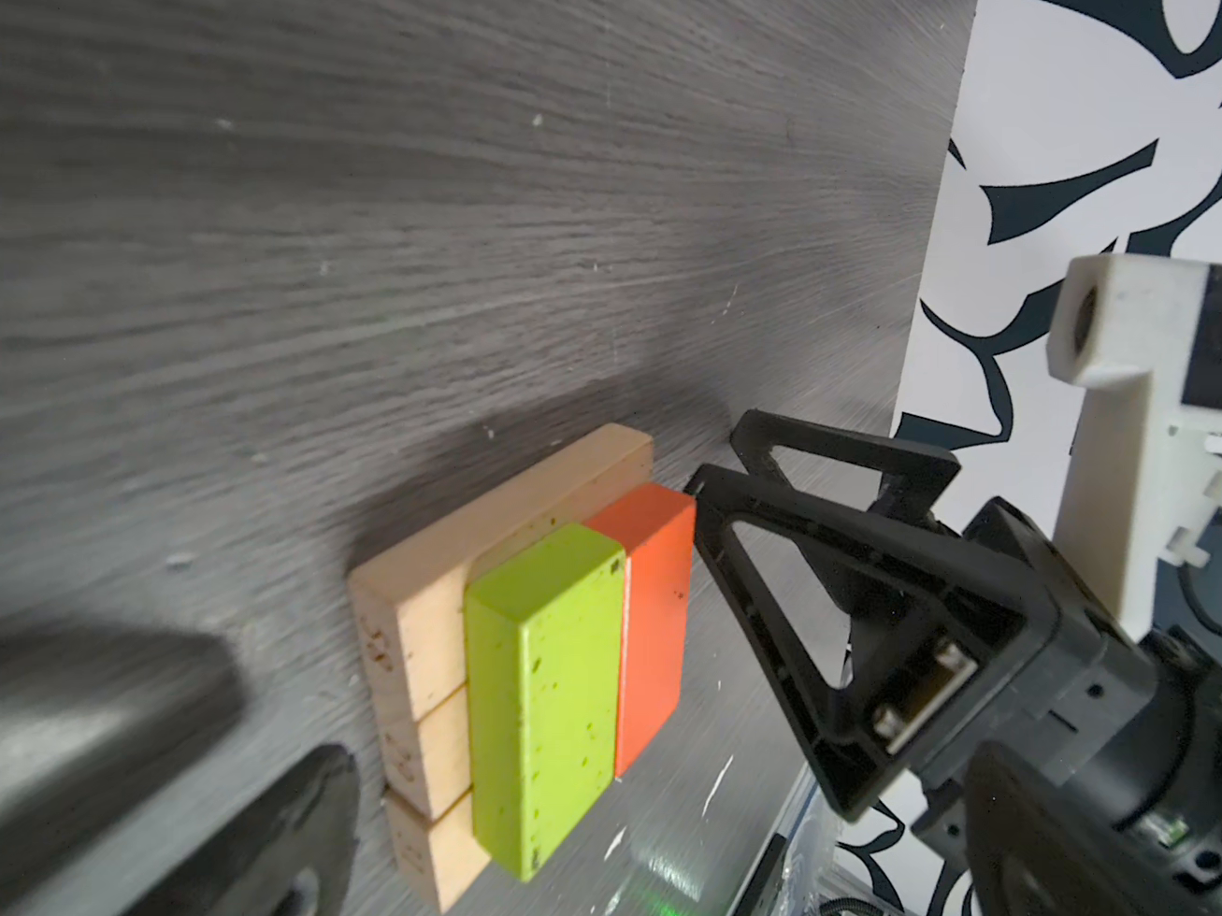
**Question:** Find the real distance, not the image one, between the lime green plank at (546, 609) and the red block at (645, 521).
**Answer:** 3.7cm

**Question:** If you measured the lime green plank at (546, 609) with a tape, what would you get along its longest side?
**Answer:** 6.3cm

